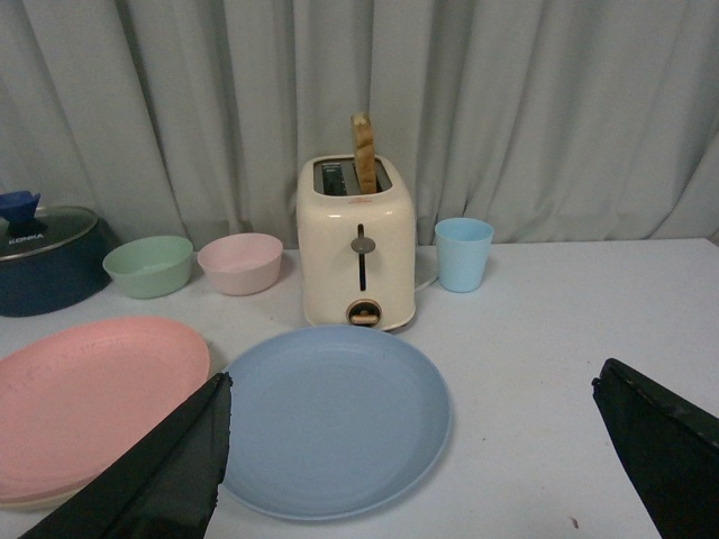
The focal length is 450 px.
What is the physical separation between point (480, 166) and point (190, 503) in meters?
0.64

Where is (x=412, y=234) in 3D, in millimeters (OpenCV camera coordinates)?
(58, -45, 491)

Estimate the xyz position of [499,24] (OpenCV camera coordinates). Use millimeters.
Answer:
(169, -305, 538)

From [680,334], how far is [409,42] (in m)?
0.48

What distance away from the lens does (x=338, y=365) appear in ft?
1.60

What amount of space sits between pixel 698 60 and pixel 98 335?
2.700 feet

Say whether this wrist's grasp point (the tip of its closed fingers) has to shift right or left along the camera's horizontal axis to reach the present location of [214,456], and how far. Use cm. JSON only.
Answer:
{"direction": "left", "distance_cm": 3.8}

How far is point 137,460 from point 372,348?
429 millimetres

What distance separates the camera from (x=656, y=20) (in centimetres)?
54.8

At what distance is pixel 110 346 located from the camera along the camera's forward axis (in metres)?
0.51

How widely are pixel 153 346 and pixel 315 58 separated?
0.40 meters

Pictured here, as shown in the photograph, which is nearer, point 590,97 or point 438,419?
point 438,419

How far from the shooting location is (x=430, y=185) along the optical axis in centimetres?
66.6

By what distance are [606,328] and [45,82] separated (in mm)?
772

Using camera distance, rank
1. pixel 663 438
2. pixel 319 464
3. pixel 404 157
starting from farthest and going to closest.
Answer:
pixel 404 157 → pixel 319 464 → pixel 663 438

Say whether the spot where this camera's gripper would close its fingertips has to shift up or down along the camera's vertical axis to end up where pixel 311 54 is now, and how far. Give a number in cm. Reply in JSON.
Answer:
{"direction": "up", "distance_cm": 29.6}

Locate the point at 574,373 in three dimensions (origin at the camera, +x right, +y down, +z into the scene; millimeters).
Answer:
(230, 106, 477)

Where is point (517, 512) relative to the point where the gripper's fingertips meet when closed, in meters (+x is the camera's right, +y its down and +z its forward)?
(0.114, 0.162, 0.244)

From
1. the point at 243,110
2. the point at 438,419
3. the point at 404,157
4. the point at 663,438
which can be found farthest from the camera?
the point at 404,157

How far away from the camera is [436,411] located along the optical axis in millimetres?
417

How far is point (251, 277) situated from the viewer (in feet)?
1.98

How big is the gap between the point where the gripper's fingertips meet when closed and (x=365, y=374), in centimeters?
38.4

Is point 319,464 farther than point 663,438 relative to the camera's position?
Yes

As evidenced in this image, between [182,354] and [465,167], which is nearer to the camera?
[182,354]

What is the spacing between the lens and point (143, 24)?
531 mm

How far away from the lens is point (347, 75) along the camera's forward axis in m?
0.58

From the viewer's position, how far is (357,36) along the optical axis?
551 mm
